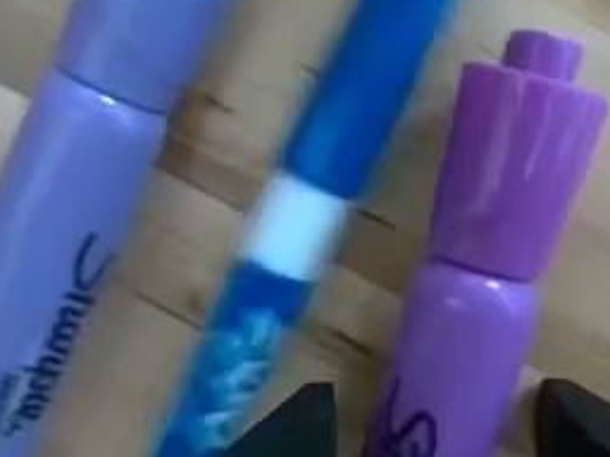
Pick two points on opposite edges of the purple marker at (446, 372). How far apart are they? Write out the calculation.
Actual size ~ 1.5 cm
Opposite edges: (396, 359), (513, 391)
Apparent size = sqrt((513 - 396)**2 + (391 - 359)**2) = 121 px
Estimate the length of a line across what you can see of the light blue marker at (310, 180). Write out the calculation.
Actual size ~ 1.1 cm
Opposite edges: (279, 165), (353, 202)
Apparent size = sqrt((353 - 279)**2 + (202 - 165)**2) = 83 px
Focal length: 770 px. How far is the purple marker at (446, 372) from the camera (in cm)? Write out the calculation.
Depth = focal length * actual size / apparent size = 770 * 1.5 / 121 = 9.5 cm
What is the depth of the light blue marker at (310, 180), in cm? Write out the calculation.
Depth = focal length * actual size / apparent size = 770 * 1.1 / 83 = 10.2 cm
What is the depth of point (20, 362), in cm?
10.1
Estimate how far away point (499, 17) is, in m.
0.101
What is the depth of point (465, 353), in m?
0.094
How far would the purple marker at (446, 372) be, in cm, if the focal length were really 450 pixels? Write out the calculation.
Depth = focal length * actual size / apparent size = 450 * 1.5 / 121 = 5.6 cm
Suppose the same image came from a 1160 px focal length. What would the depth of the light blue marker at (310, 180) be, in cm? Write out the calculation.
Depth = focal length * actual size / apparent size = 1160 * 1.1 / 83 = 15.4 cm
